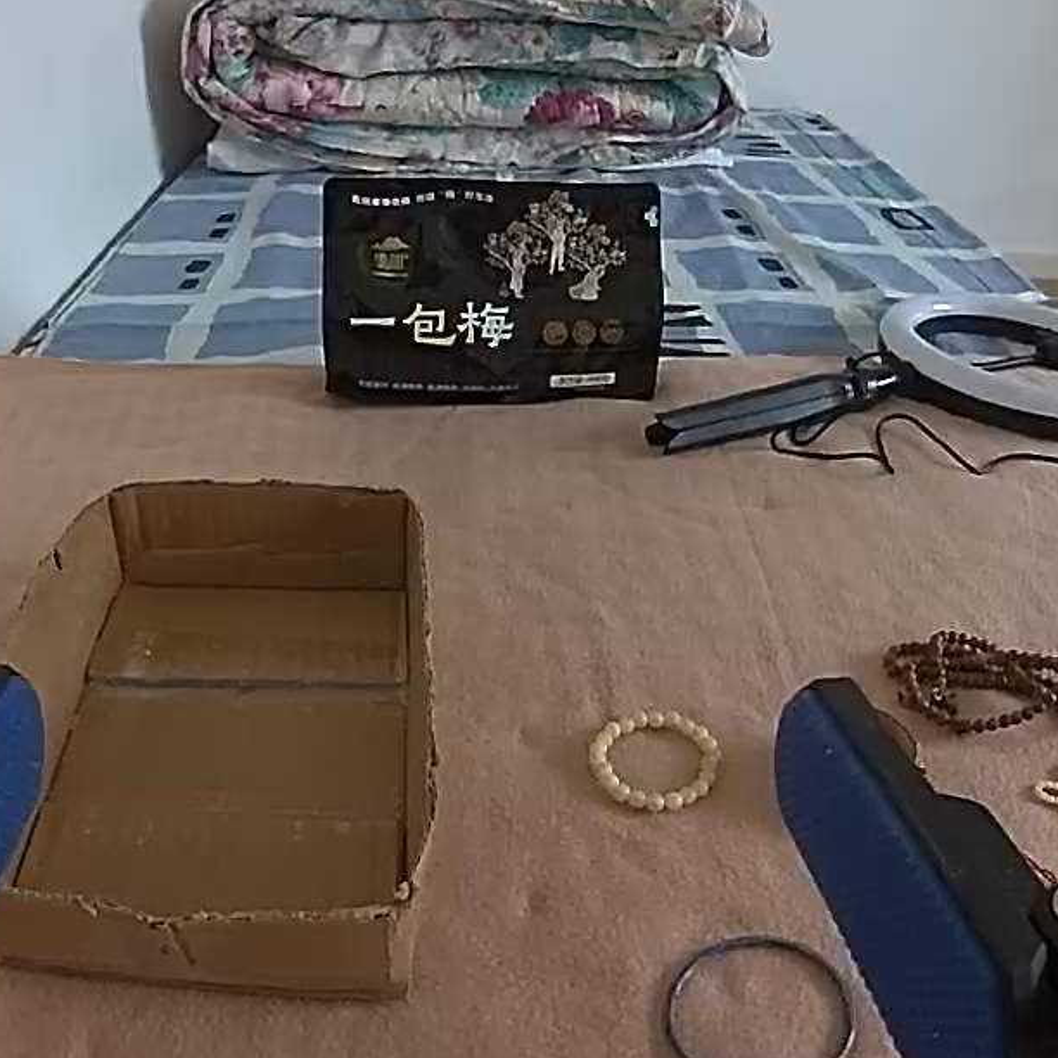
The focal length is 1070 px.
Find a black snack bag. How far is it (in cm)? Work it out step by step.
Position in the image: (457, 286)
Edge pixels: (322, 288), (660, 293)
Span in the image = √((660 - 322)² + (293 - 288)²) = 338 px
Real span ≈ 23.3 cm
Depth = focal length × real span / span in the image = 1070 × 23.3 / 338 = 73.8 cm
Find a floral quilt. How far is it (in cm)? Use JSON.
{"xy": [457, 37], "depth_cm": 127.6}
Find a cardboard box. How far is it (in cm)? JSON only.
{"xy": [225, 661], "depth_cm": 50.0}
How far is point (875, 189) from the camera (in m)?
1.29
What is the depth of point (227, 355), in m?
0.84
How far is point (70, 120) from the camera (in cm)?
102.2
